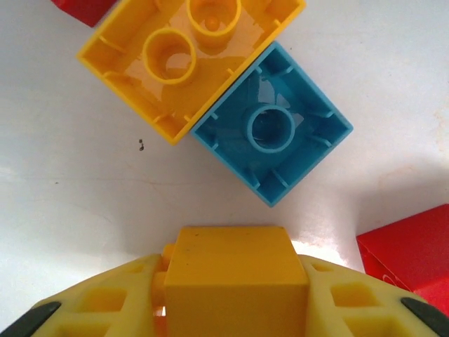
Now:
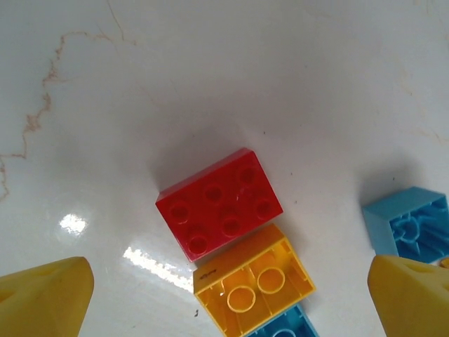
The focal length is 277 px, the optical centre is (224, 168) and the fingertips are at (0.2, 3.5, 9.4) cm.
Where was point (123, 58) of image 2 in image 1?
out of view
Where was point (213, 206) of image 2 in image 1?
out of view
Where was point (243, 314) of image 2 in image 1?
[182, 85]
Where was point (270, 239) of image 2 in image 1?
out of view
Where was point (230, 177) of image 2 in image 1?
out of view
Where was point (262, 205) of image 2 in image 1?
out of view
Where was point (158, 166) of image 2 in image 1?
out of view
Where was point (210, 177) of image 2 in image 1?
out of view
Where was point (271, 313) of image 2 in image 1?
[230, 71]
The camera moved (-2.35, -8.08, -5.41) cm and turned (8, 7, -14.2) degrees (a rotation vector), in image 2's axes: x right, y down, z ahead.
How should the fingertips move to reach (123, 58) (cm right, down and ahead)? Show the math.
In image 1: out of view, so can't triangulate
Estimated depth: about 12.4 cm
Right of the camera = (x - centre x) * depth / focal length = (123 - 224) * 12.4 / 277 = -4.5 cm
Down from the camera = (y - centre y) * depth / focal length = (58 - 168) * 12.4 / 277 = -4.9 cm
Offset = (right, down, depth) - fingertips = (-4.5, -4.9, 12.4) - (0.2, 3.5, 9.4) = (-4.7, -8.4, 3.0) cm
Between the fingers? no
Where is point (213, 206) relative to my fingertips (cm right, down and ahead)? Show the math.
In image 1: out of view, so can't triangulate
Estimated depth: about 11.8 cm
Right of the camera = (x - centre x) * depth / focal length = (213 - 224) * 11.8 / 277 = -0.5 cm
Down from the camera = (y - centre y) * depth / focal length = (206 - 168) * 11.8 / 277 = 1.6 cm
Offset = (right, down, depth) - fingertips = (-0.5, 1.6, 11.8) - (0.2, 3.5, 9.4) = (-0.7, -1.9, 2.4) cm
Between the fingers? no
